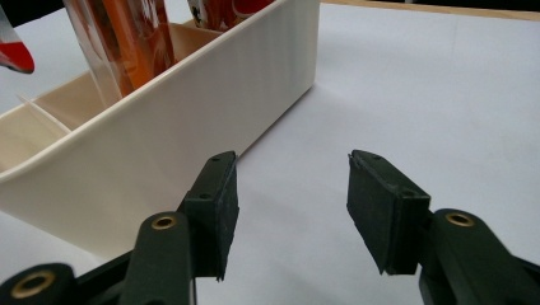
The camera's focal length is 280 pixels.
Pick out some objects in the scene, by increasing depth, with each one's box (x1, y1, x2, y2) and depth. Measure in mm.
white plastic organizer bin: [0, 0, 320, 258]; 109 mm
clear orange bottle: [64, 0, 176, 105]; 114 mm

